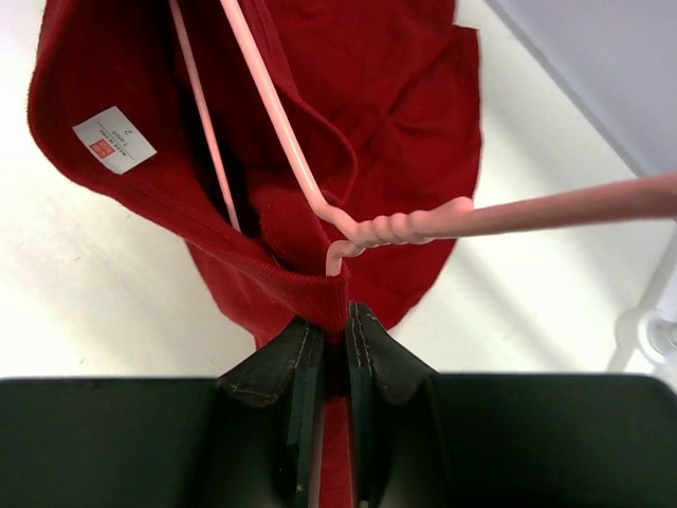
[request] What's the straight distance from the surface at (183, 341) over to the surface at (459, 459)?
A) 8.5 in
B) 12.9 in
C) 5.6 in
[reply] B)
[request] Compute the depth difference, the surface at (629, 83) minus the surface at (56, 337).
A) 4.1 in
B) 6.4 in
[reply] B)
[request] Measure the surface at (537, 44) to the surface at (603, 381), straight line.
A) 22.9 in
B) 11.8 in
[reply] A)
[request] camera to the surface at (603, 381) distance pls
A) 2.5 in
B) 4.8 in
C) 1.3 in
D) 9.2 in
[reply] C)
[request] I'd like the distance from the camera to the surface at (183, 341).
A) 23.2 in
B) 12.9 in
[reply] B)
